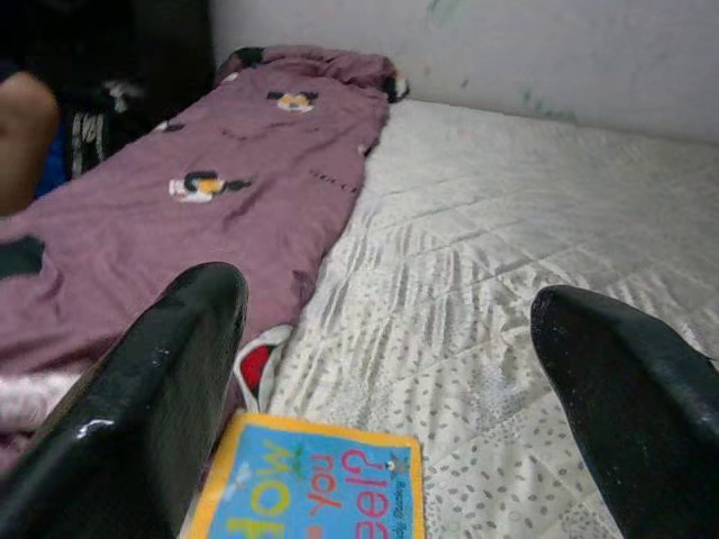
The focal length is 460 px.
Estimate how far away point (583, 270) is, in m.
0.72
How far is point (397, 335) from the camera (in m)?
0.57
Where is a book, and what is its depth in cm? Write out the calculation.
Position in the image: (310, 489)
Opposite edges: (209, 476), (421, 476)
Size in pixels = 421 − 209 = 212 px
Physical size ≈ 18.7 cm
Depth = focal length × physical size ÷ size in pixels = 460 × 18.7 ÷ 212 = 40.6 cm
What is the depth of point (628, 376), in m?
0.07
